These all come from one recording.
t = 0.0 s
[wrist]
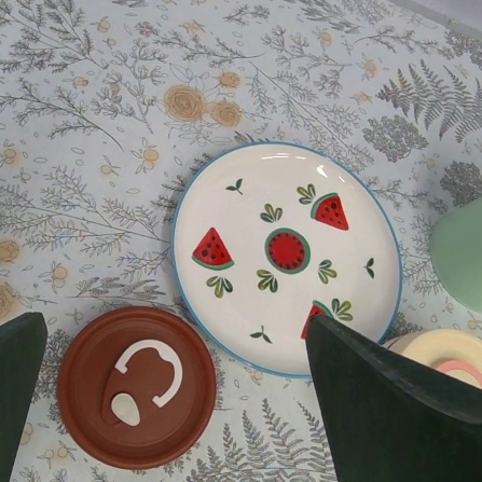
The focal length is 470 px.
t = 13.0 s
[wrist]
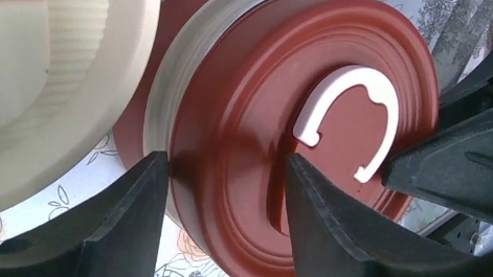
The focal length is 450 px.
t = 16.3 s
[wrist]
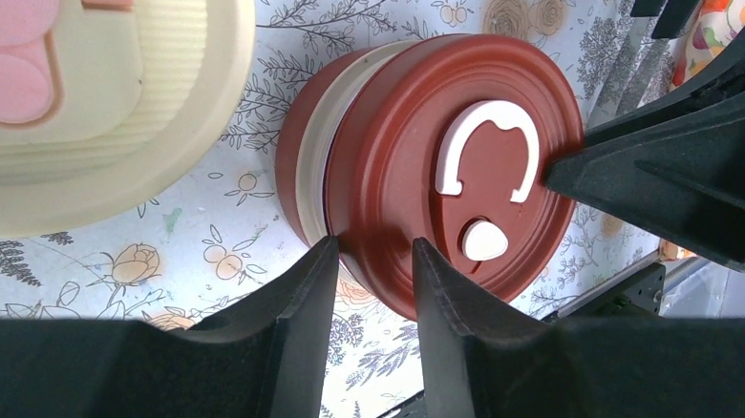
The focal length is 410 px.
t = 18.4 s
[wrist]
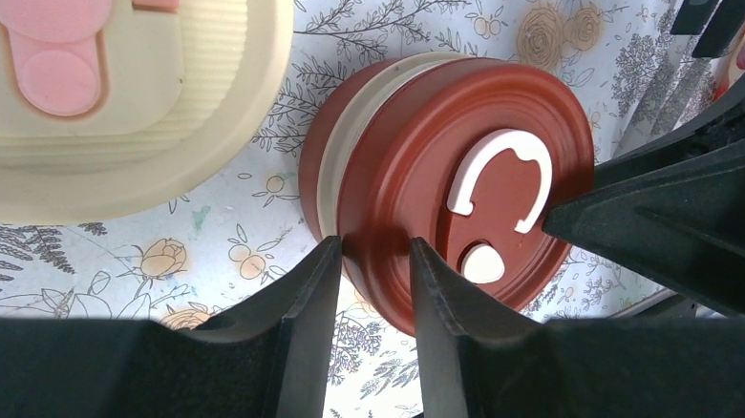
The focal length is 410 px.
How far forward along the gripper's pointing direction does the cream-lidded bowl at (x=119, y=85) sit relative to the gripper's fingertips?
5 millimeters.
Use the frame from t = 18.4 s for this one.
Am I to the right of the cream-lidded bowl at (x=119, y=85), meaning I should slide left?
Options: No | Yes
Yes
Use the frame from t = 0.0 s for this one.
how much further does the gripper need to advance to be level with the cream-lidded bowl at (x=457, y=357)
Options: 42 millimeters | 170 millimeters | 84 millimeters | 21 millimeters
84 millimeters
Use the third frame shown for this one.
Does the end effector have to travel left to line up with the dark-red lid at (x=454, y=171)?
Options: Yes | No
No
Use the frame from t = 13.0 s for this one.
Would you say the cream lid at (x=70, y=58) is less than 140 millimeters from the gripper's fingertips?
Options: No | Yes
Yes
